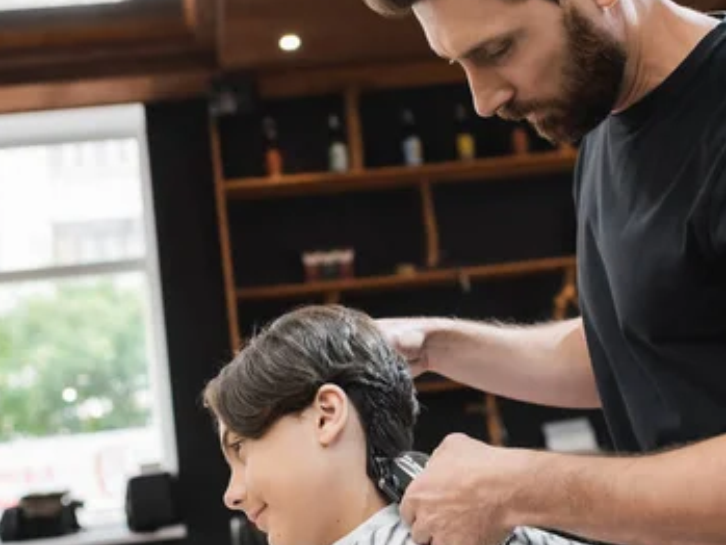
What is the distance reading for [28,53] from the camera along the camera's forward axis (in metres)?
5.01

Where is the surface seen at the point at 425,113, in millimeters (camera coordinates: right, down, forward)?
(320, -819, 5770)

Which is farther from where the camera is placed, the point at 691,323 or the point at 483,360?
the point at 483,360

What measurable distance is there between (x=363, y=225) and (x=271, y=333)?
4315 millimetres

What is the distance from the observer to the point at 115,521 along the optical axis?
5.63 meters

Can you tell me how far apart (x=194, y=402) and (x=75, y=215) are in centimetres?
130

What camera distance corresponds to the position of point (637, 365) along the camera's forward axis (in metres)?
1.17

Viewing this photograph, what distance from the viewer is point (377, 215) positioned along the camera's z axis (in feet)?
18.7

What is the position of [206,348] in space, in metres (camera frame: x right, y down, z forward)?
(-0.77, 0.37, 5.47)

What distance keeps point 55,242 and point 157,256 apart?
72 centimetres

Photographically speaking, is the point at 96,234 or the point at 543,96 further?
the point at 96,234

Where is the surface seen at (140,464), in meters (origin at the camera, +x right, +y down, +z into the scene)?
(-1.10, 0.95, 5.45)

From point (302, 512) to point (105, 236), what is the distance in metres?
4.80

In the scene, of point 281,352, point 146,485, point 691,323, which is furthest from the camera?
point 146,485

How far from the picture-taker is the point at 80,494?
5715 millimetres

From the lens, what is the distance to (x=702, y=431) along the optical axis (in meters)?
1.09

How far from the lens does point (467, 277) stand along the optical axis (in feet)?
17.4

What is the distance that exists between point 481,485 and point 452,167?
174 inches

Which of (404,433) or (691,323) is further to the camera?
(404,433)

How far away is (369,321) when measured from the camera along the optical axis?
143 cm

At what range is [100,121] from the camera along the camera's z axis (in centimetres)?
588

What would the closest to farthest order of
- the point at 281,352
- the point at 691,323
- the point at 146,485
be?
the point at 691,323 < the point at 281,352 < the point at 146,485

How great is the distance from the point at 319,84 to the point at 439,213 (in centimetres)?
91
